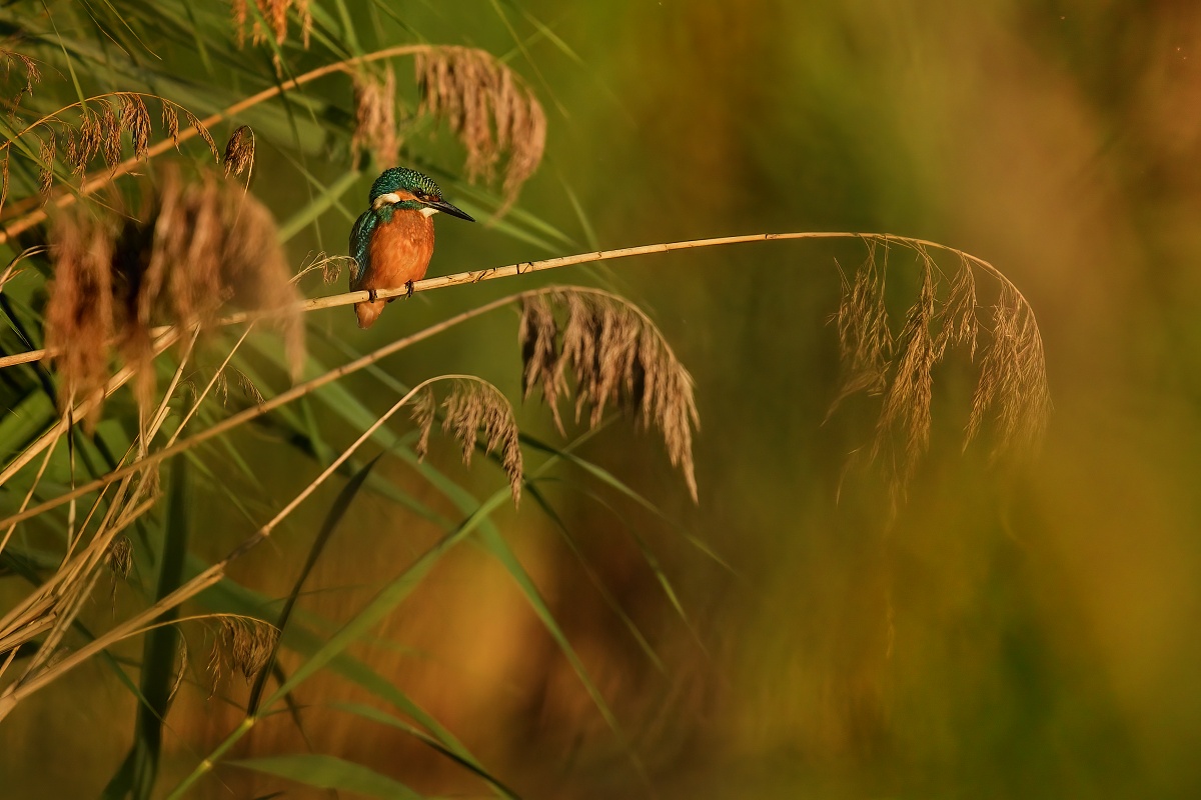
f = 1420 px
i need the depth for the orange-brown grass panicle at [929, 347]
A rough figure will do.

108 centimetres

Before the grasp: does the orange-brown grass panicle at [929, 347] fit within a 45 centimetres grip aperture? (Y/N)

Y

Which lies at a shorter distance from the camera: the green grass blade at [308, 564] or the dry reed seed head at [911, 385]?

the green grass blade

